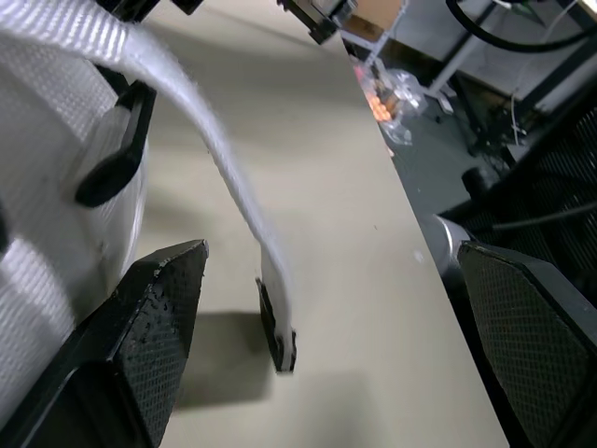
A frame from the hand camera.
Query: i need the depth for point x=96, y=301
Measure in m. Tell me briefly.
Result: The camera is separated from point x=96, y=301 by 0.070 m.
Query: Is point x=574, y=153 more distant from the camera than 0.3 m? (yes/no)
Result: yes
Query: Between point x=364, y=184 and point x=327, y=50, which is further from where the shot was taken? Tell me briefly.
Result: Looking at point x=327, y=50 and point x=364, y=184, the one further back is point x=327, y=50.
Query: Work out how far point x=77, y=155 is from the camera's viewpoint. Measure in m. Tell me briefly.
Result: From where the picture was taken, point x=77, y=155 is about 0.067 m away.
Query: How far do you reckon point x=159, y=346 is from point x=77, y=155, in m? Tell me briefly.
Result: A straight line from point x=159, y=346 to point x=77, y=155 would be 0.039 m long.
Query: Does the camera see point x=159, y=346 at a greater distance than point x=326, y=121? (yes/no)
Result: no
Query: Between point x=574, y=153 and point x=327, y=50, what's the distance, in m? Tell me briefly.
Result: Point x=327, y=50 lies at a distance from point x=574, y=153 of about 0.354 m.
